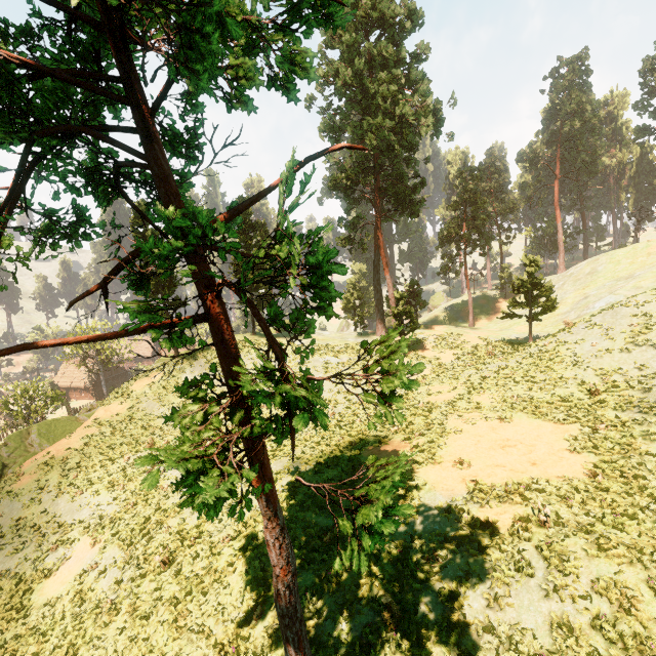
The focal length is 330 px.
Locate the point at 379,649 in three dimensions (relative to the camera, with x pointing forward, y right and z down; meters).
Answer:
(8.89, 1.40, 8.71)

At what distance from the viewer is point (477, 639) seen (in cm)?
816

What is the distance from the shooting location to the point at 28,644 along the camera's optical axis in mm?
13070

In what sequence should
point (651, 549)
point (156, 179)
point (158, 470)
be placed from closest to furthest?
point (158, 470), point (156, 179), point (651, 549)

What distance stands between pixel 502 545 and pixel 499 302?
54.9m

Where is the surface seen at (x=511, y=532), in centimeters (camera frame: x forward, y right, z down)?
(1013, 568, 632)

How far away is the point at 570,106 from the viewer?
53281mm

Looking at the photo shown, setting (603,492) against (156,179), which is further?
(603,492)

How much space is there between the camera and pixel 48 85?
5.65m

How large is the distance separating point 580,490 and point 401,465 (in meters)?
12.7

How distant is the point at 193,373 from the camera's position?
33.0 m

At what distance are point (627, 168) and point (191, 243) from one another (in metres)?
99.3

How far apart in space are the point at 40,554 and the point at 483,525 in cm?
2146

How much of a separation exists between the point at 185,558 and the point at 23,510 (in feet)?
43.5

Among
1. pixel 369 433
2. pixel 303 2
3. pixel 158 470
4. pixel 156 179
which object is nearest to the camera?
pixel 158 470

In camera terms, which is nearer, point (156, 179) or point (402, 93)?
point (156, 179)

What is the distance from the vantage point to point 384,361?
3.47m

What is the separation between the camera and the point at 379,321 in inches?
1658

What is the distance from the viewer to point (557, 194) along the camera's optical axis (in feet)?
194

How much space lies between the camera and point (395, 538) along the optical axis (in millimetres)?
11750

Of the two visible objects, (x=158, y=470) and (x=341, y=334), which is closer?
(x=158, y=470)

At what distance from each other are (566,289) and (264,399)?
5921 centimetres

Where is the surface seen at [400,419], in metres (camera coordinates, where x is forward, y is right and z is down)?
(3.34, 0.74, 0.93)
